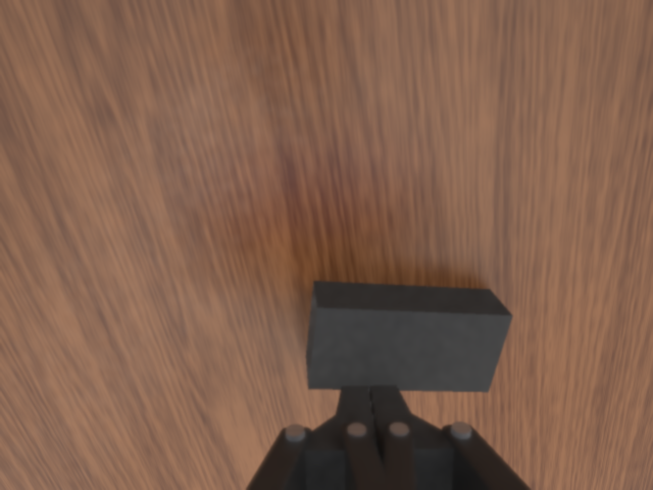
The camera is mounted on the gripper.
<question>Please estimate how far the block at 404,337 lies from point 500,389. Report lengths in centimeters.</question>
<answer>~6.3 cm.</answer>
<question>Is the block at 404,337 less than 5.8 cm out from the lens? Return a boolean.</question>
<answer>False</answer>
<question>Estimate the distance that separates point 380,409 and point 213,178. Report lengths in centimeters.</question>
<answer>~8.0 cm.</answer>
